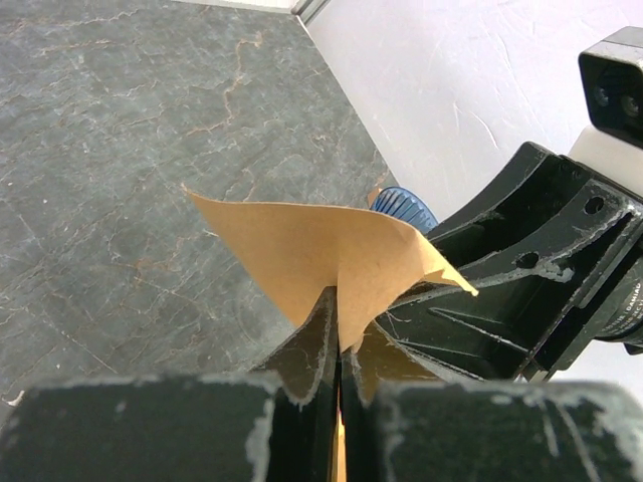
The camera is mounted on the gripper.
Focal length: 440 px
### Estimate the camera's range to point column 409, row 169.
Measured from the camera, point column 409, row 169 is 778 millimetres away.

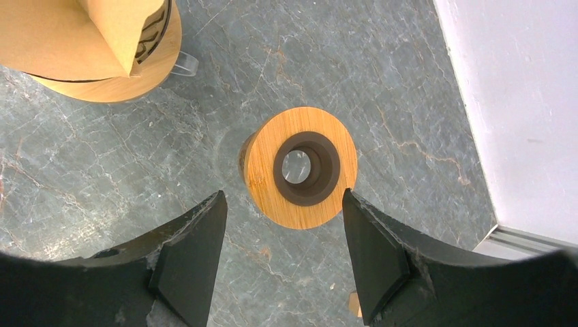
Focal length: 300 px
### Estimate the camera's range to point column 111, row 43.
Measured from the camera, point column 111, row 43 is 175 millimetres away.

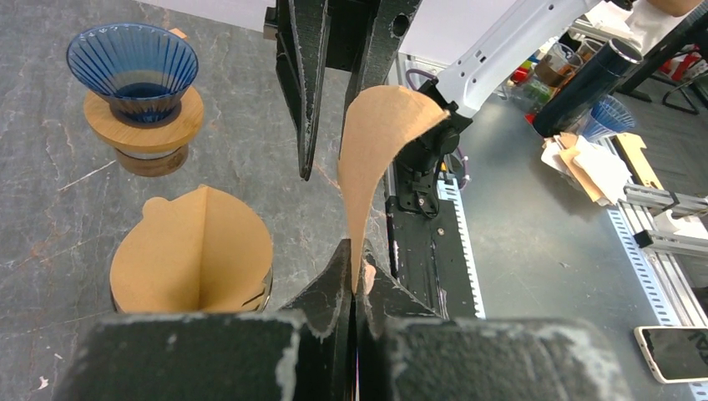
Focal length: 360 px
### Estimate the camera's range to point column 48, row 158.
Measured from the camera, point column 48, row 158 is 432 millimetres away.

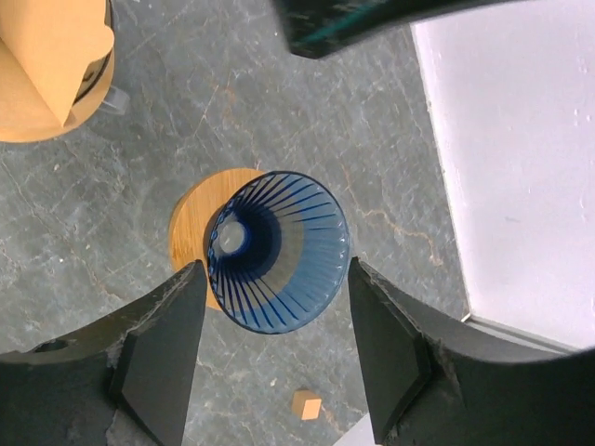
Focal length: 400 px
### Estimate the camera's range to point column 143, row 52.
Measured from the camera, point column 143, row 52 is 361 millimetres away.

